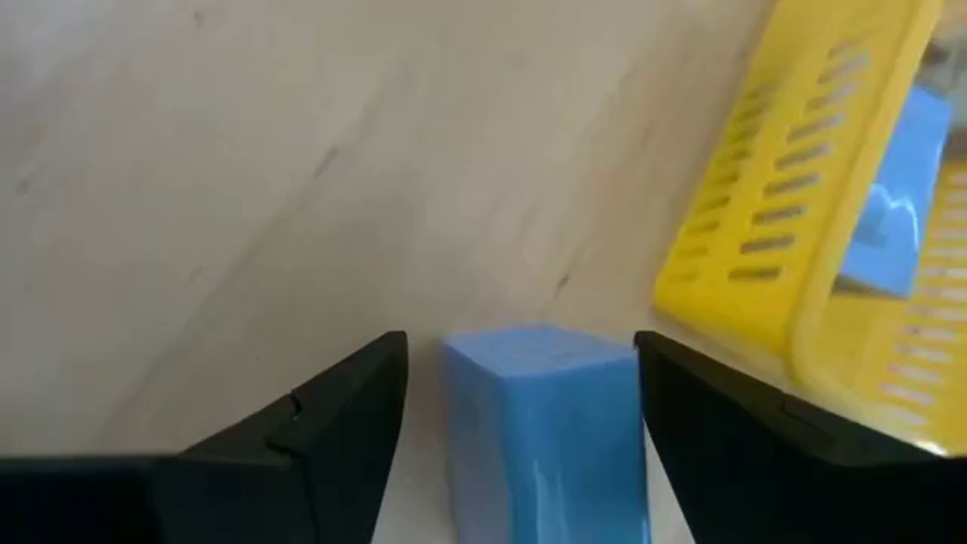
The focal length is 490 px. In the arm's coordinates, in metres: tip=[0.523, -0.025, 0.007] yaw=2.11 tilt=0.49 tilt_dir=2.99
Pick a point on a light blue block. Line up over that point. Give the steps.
Light blue block: at (544, 431)
Spot straight below the gripper: (528, 355)
Error right in the image ≈ -0.010 m (measured parallel to the ground, though from here the point appears right of the landing spot)
Error up in the image ≈ -0.008 m
Image right, in the arm's axes = (cos(yaw), sin(yaw)) = (cos(2.11), sin(2.11)) = (-0.513, 0.858)
Image up, in the arm's axes = (-sin(yaw), cos(yaw)) = (-0.858, -0.513)
Move = error right × image right + error up × image up = -0.010 × (-0.513, 0.858) + (-0.008) × (-0.858, -0.513) = (0.012, -0.004) m
Goal = tip + move = (0.523, -0.025) + (0.012, -0.004) = (0.535, -0.029) m
Length of the move = √(0.012² + (-0.004)²) = 0.013 m
Lined up before moving (within 0.02 m)? 0.013 < 0.02, so yes
